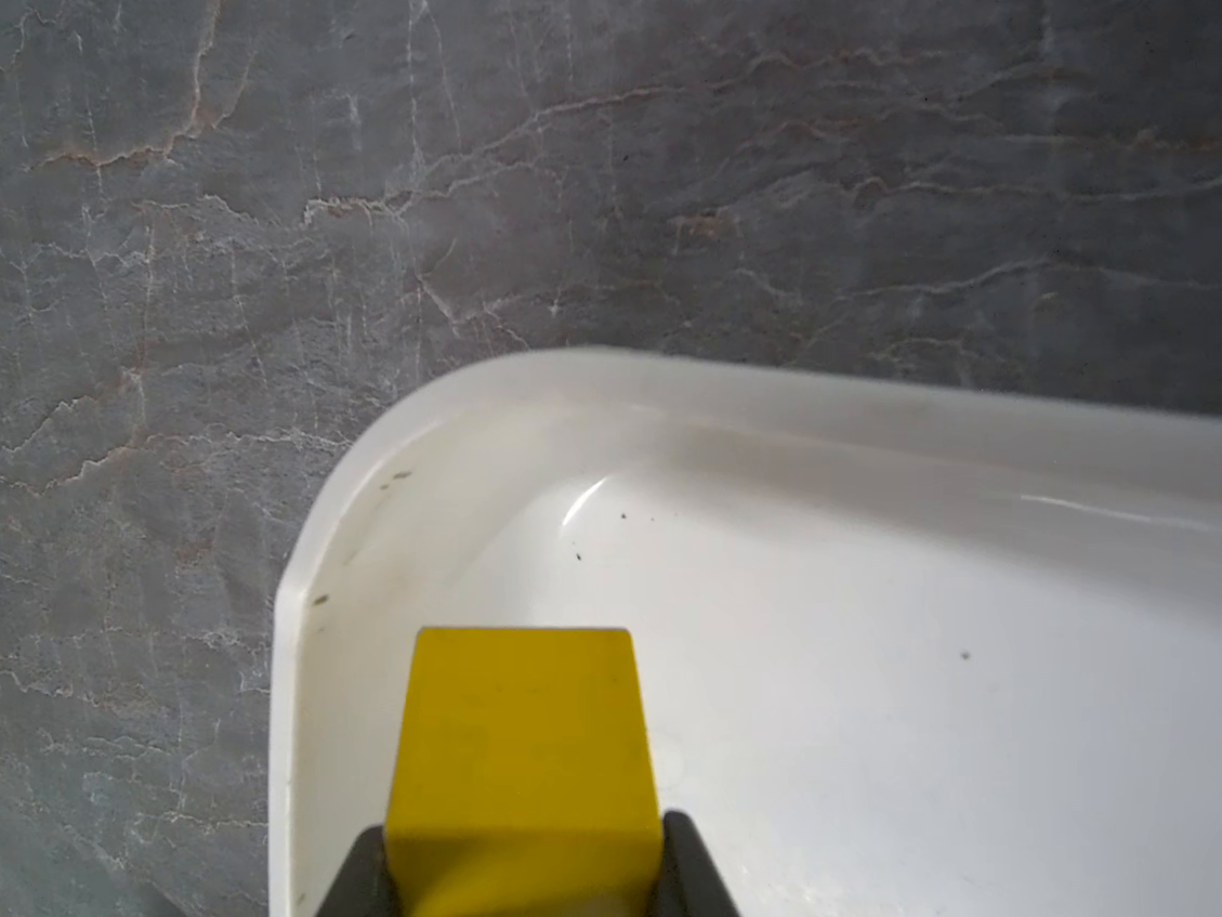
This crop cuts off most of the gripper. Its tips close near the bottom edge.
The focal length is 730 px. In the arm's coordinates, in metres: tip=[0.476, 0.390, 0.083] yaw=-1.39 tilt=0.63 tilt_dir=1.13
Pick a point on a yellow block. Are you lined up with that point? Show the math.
Yellow block: pixel (518, 739)
Where the gripper would land if lowered straight down: (514, 884)
Offset right in the picture ≈ 0.002 m
Offset up in the picture ≈ 0.020 m
Picture right, in the arm's axes = (cos(yaw), sin(yaw)) = (cos(-1.39), sin(-1.39)) = (0.180, -0.984)
Picture up, in the arm's axes = (-sin(yaw), cos(yaw)) = (0.984, 0.180)
Move = offset right × picture right + offset up × picture up = 0.002 × (0.180, -0.984) + 0.020 × (0.984, 0.180) = (0.020, 0.002) m
New position = tip + move = (0.476, 0.390) + (0.020, 0.002) = (0.496, 0.392) m
Distance to move = √(0.020² + 0.002²) = 0.02010 m
Lined up (within 0.02 m)? 0.02010 ≥ 0.02, so no
